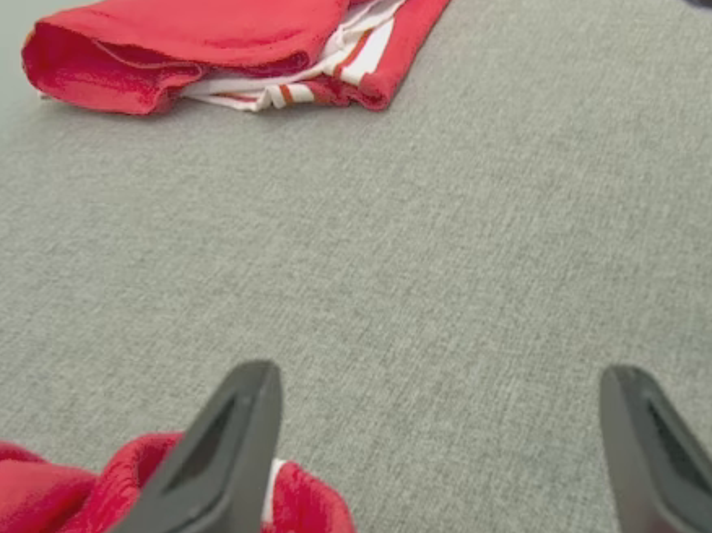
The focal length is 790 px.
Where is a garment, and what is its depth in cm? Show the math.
Pixel: (282, 25)
Edges: (31, 34), (440, 11)
Size in pixels = √((440 - 31)² + (34 - 11)²) = 410 px
True size ≈ 19.4 cm
Depth = focal length · true size / size in pixels = 790 · 19.4 / 410 = 37.4 cm
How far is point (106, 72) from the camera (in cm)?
37.1
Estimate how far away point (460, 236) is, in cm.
25.9
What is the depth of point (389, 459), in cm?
19.7
